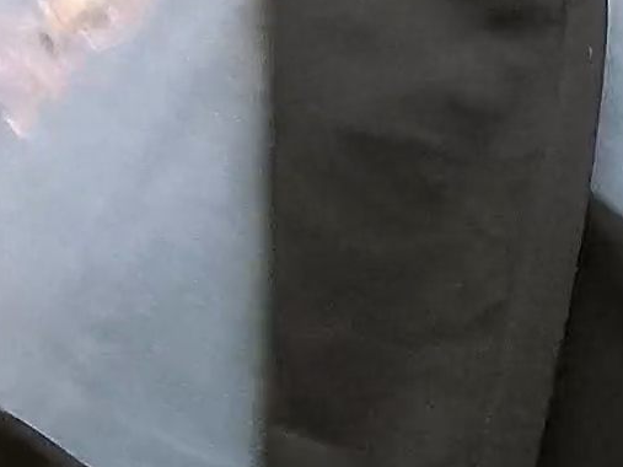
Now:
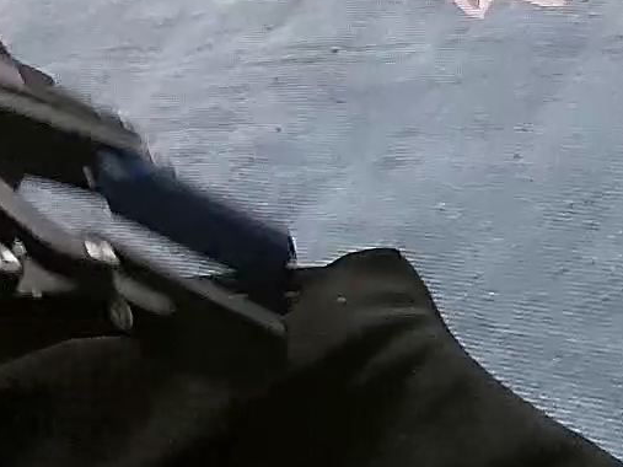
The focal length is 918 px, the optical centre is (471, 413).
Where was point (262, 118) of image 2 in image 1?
out of view
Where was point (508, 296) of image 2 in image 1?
out of view
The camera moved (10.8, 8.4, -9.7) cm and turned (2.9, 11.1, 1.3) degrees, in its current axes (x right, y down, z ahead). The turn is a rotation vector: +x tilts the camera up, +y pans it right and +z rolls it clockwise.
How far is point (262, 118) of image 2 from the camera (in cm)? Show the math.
In image 1: out of view, so can't triangulate
Depth by eye ≈ 31.1 cm
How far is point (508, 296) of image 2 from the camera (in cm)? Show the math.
In image 1: out of view, so can't triangulate
Depth by eye ≈ 24.6 cm
